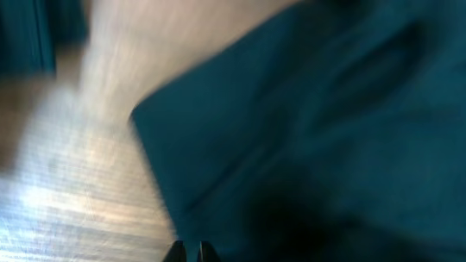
> To reach the dark garment located at <306, 134>, how far do I go left or right, up or down, forward or back? Round it.
7cm to the right, then 1cm up, then 9cm forward
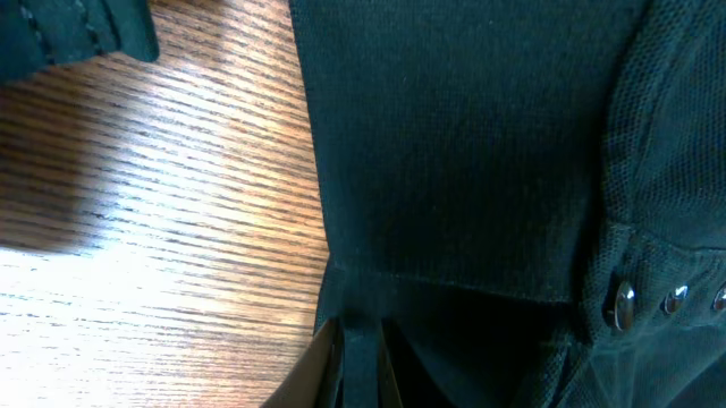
> To reach the button located at <624, 311>, how far do I go left or right, up or down, forward or back? Round it.
6cm to the right, then 2cm up, then 1cm back
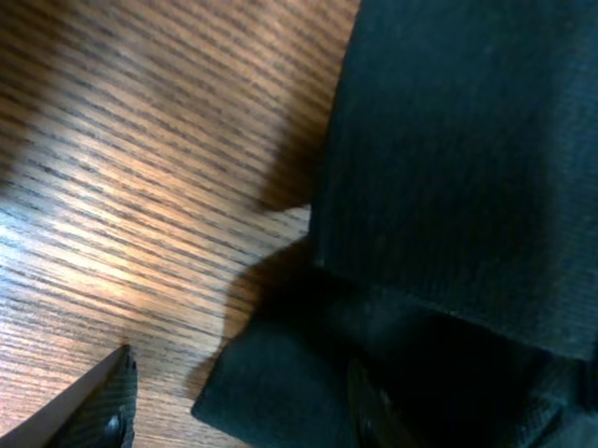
> To reach the dark garment located at <470, 285>, how far do I go left or right, up or down, forward or back? Round it.
5cm to the right, then 3cm up, then 0cm back
